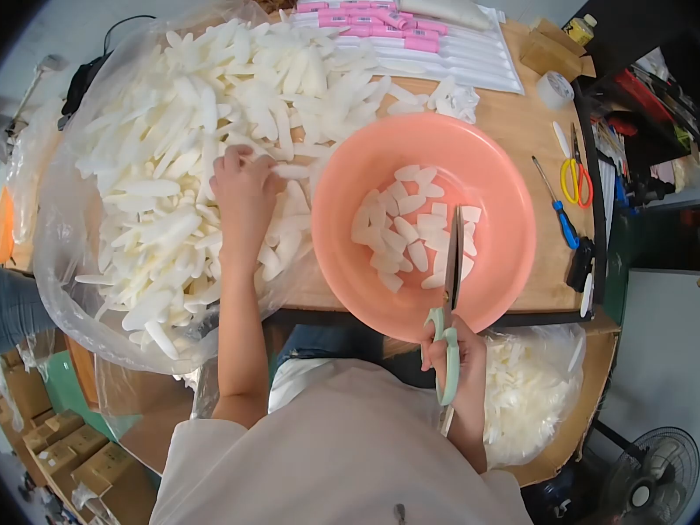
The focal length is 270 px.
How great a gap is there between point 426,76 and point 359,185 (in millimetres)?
261

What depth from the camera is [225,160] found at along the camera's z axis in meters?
0.286

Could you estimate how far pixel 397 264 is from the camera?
1.299ft

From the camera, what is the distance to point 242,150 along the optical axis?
0.313 metres

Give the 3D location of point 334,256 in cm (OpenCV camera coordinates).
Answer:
(-2.0, -0.8, 34.6)

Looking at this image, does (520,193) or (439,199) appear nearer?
(520,193)

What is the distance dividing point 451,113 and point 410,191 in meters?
0.166

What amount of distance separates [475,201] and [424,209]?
0.286 feet

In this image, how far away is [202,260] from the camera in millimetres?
339

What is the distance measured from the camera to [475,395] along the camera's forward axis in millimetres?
233

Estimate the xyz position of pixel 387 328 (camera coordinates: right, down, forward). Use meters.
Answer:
(0.047, 0.083, 0.331)

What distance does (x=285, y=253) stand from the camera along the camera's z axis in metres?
0.374

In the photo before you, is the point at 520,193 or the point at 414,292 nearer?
the point at 520,193

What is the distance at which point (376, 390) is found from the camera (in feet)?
1.197

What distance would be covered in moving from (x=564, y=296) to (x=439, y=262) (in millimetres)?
288

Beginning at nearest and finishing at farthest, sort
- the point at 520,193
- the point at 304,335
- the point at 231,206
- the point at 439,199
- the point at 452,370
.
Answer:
the point at 452,370 < the point at 231,206 < the point at 520,193 < the point at 439,199 < the point at 304,335

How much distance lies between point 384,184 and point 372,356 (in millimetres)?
298

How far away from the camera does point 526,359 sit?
72.5cm

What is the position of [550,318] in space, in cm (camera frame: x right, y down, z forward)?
(38.6, 10.5, 40.5)

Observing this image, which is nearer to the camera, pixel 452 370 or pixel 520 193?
pixel 452 370

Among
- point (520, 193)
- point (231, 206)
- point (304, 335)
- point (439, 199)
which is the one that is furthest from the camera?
point (304, 335)

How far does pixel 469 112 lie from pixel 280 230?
1.235ft

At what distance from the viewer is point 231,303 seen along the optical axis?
297mm
